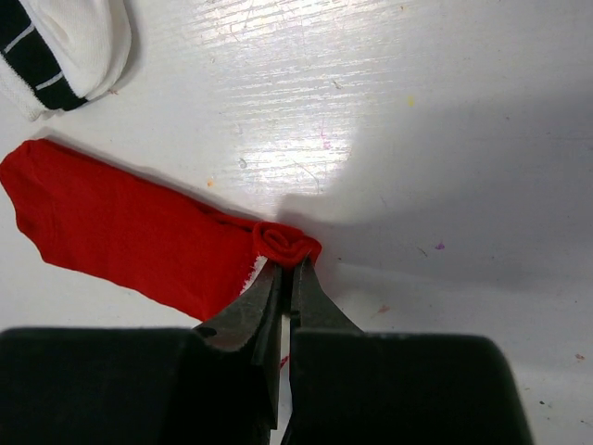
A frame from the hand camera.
Distance from the claw tips to the red sock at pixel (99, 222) is estimated at eleven centimetres.
